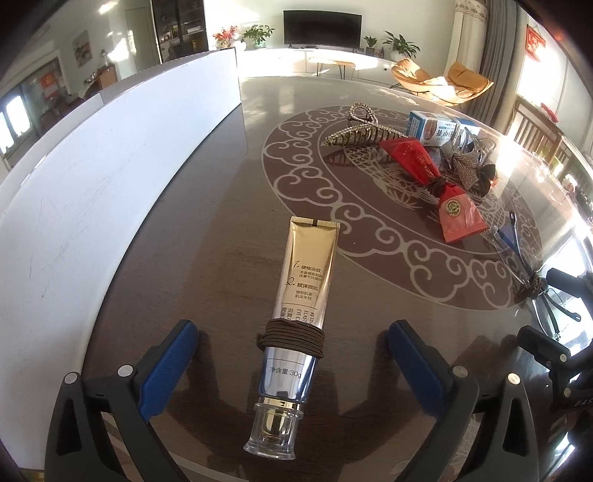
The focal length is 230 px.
[request] Can you tell how far point (351, 71) is from the camera?
[reply] Point (351, 71) sits about 183 cm away.
[request] Need the camera-distance difference: point (243, 301) minus point (417, 366).
[reply] Point (243, 301) is farther by 5 cm.
[request] Need depth of point (307, 422) from the camera.
[reply] Estimated at 8 cm.
[request] Determine the distance from point (281, 78) to point (174, 115).
[reply] Straight line: 37 cm.
[request] Estimate the distance between the camera and point (174, 115).
[reply] I'd estimate 15 cm.
[request] Point (281, 78) — depth?
[reply] Roughly 39 cm from the viewpoint.
[request] Say the depth of point (321, 314).
[reply] About 9 cm.
